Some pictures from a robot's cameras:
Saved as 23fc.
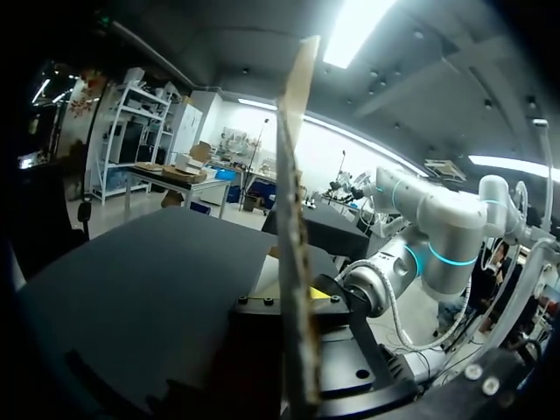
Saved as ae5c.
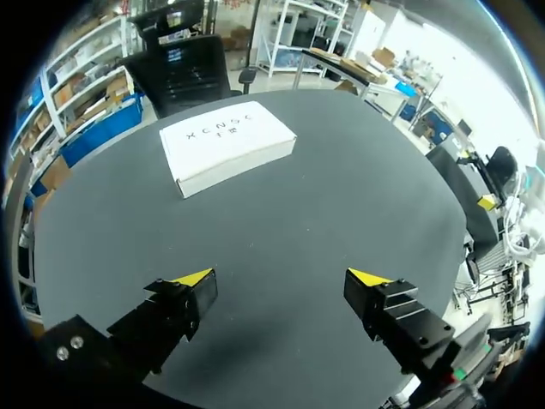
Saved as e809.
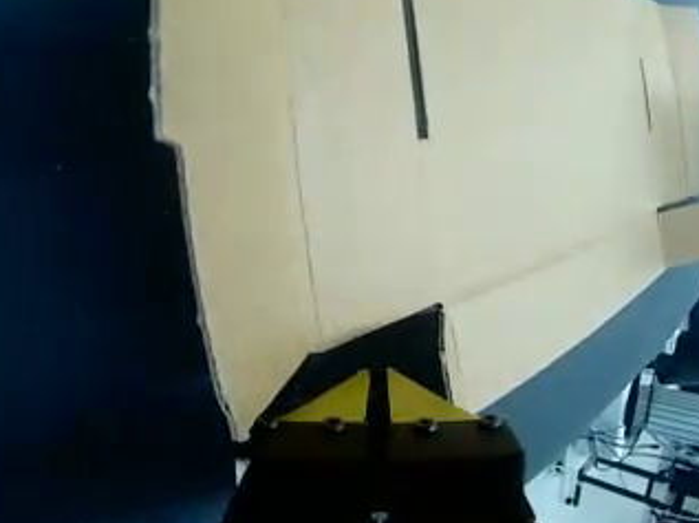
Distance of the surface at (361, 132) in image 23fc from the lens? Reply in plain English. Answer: Depth: 4.15 meters.
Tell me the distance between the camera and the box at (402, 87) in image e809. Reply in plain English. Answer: Around 0.12 meters.
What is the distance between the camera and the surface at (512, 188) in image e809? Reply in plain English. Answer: Looks like 0.15 meters.
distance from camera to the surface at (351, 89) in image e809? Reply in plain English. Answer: About 0.11 meters.
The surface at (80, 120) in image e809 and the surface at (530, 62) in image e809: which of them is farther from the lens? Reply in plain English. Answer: The surface at (530, 62) in image e809 is deeper.
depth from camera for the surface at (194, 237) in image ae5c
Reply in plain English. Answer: About 0.22 meters.
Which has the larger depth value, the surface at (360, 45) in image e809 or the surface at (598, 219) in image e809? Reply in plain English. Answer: the surface at (598, 219) in image e809
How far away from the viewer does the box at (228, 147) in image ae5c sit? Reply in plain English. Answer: Approximately 0.26 meters.
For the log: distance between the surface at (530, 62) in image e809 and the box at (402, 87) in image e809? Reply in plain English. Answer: It's about 0.07 meters.
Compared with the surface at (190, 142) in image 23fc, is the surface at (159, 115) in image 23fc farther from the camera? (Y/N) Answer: N
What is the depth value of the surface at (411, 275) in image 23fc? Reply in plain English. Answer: The surface at (411, 275) in image 23fc sits about 0.27 meters away.
